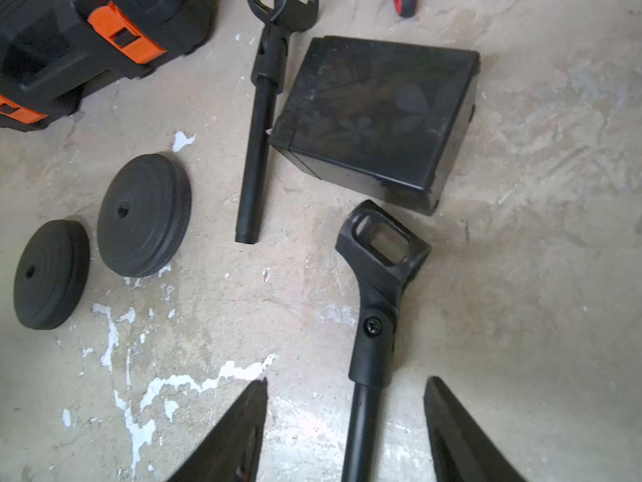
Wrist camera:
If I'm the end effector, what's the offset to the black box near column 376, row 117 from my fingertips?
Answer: 1.6cm to the right, 7.9cm up, 9.0cm forward
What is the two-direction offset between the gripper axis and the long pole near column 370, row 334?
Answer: 1.4cm to the right, 2.0cm down
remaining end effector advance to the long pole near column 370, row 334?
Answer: 4.8cm
